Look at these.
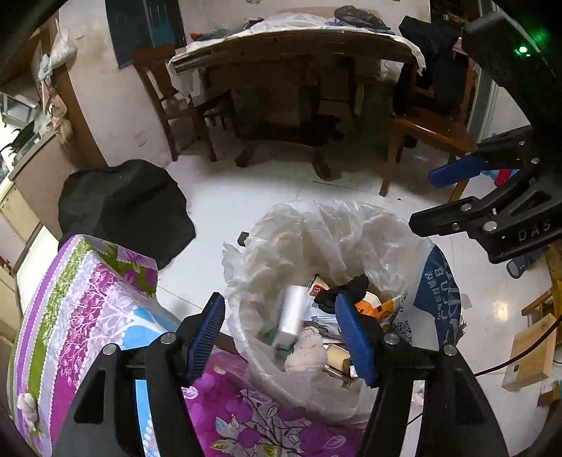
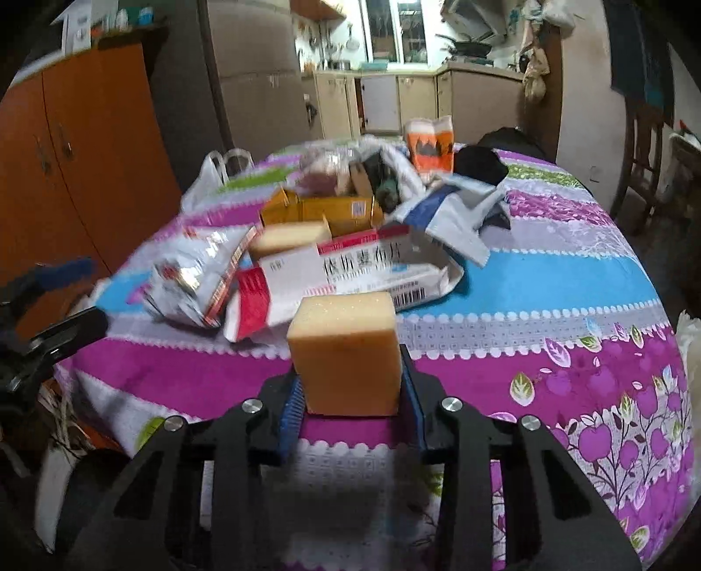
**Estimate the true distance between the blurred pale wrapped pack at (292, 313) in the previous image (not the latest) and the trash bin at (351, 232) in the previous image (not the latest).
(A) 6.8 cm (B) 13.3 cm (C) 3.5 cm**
B

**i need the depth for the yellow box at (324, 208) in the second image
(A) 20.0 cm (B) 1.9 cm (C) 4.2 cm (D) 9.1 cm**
A

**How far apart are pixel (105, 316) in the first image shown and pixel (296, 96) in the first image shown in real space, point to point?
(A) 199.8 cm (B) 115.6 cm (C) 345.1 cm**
B

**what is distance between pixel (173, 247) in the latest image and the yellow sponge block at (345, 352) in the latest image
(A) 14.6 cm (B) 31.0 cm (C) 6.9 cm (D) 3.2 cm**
A

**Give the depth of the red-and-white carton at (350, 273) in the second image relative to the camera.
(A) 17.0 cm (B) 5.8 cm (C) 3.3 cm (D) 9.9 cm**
A

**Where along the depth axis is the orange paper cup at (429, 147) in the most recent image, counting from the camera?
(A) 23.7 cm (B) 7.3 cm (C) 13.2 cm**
A

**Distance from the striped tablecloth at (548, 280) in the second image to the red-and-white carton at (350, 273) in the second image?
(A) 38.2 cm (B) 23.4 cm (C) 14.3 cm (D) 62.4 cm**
C

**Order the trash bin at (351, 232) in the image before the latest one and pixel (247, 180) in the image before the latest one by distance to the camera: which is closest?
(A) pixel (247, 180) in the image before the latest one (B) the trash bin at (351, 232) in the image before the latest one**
B

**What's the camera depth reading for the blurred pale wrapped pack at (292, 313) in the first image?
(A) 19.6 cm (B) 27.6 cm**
B

